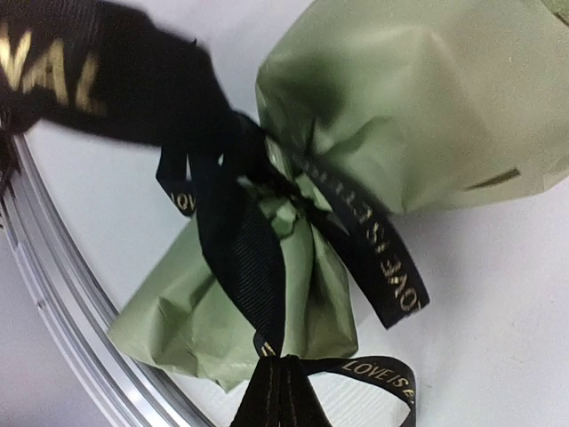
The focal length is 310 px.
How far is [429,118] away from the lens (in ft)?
0.361

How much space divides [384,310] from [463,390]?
119 millimetres

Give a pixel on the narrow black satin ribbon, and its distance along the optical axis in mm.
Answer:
(241, 240), 117 mm

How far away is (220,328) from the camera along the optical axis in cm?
16.1

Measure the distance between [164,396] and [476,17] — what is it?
313mm

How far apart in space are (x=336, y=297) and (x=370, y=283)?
0.076 feet

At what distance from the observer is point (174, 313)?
15.9cm

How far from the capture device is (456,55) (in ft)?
0.286

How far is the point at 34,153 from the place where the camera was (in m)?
0.305

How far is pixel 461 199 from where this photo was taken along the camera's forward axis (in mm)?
142

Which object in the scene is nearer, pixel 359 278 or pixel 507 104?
pixel 507 104

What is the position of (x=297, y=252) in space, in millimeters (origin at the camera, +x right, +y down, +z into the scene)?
(10, 19, 152)

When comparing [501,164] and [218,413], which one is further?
[501,164]

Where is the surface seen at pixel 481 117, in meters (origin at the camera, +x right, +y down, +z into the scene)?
(0.073, -0.035, 0.090)

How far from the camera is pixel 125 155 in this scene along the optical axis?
0.833 ft

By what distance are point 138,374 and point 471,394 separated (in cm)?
26.4

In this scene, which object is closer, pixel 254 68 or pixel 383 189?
pixel 383 189

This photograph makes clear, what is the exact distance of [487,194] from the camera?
0.138 metres
